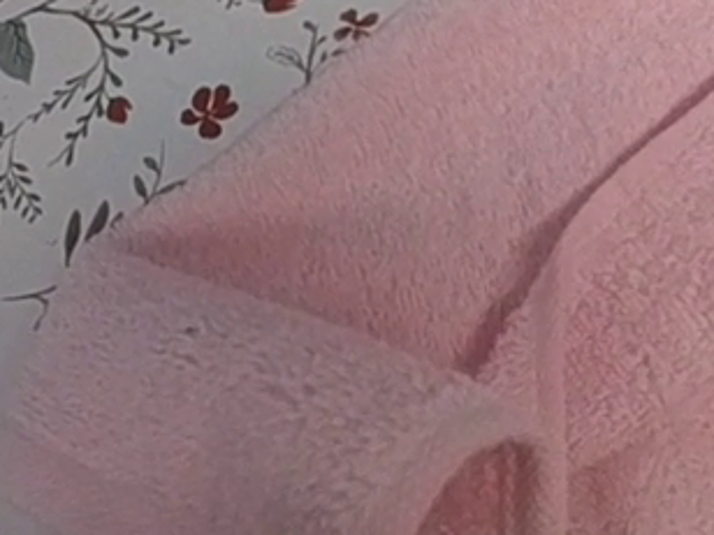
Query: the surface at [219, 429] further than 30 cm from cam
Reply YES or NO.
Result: NO
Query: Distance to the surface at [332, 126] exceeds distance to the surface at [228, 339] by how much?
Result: 4.3 cm
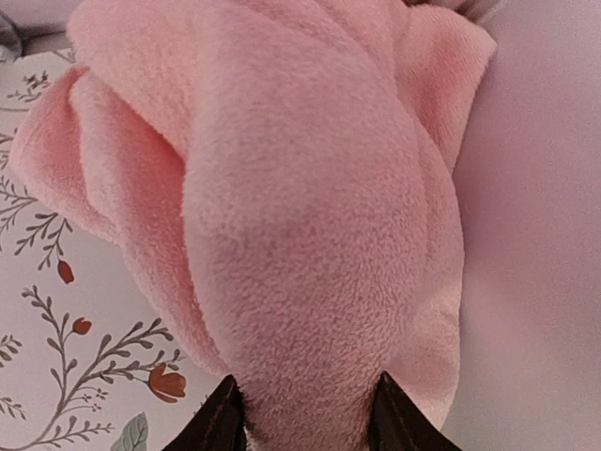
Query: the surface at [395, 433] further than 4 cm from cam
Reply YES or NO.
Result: YES
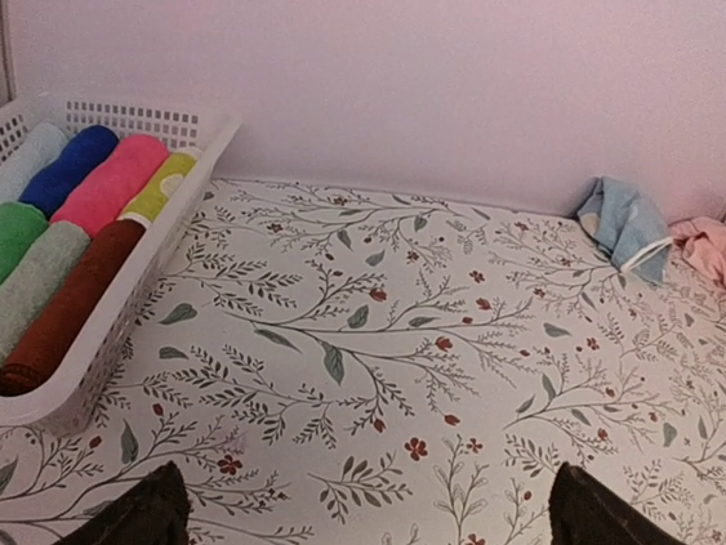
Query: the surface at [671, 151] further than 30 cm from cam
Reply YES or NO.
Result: YES
